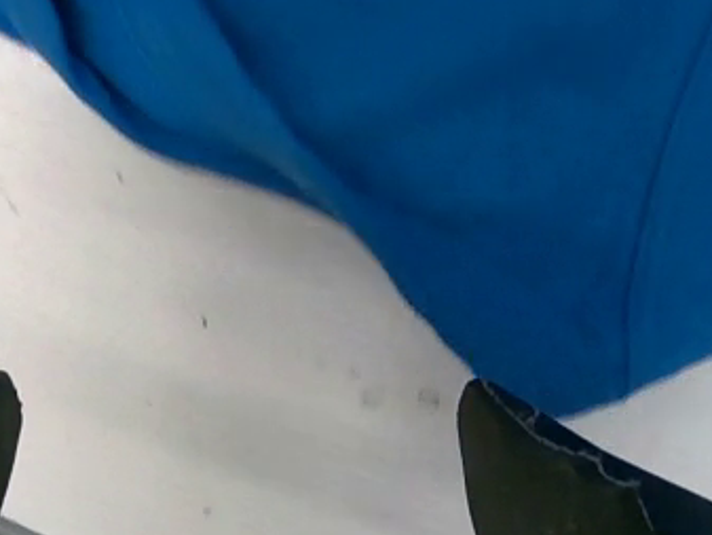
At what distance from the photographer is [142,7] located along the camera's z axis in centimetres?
18.5

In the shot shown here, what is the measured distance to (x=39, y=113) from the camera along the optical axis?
208 millimetres

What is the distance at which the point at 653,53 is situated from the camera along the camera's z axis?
0.548 ft

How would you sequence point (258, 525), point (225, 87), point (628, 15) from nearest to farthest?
point (628, 15) → point (225, 87) → point (258, 525)

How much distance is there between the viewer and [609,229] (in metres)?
0.179

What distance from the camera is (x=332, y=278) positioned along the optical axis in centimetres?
20.4

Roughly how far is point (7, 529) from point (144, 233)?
0.132 metres

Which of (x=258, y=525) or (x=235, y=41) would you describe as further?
(x=258, y=525)

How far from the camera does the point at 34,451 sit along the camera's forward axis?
0.252 meters

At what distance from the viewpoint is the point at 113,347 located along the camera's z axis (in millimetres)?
229

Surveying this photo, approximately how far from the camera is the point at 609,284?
0.601ft

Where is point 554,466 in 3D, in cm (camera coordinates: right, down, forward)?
(2.4, 2.4, 10.3)

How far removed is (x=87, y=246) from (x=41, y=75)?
0.046 meters

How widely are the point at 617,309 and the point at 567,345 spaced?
1.4 centimetres

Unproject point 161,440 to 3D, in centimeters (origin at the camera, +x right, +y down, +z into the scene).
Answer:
(-5.7, 5.1, 23.7)

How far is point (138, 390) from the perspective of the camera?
0.232 metres

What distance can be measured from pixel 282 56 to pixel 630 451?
0.401ft

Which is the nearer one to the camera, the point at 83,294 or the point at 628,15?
the point at 628,15

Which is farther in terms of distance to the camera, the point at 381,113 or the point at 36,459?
the point at 36,459

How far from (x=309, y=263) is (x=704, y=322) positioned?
8.9 cm

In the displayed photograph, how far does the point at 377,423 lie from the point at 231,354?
0.043 metres

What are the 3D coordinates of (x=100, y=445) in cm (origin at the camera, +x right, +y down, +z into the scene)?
(-7.8, 5.4, 24.3)

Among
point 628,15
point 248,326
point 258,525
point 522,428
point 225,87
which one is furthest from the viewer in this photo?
point 258,525
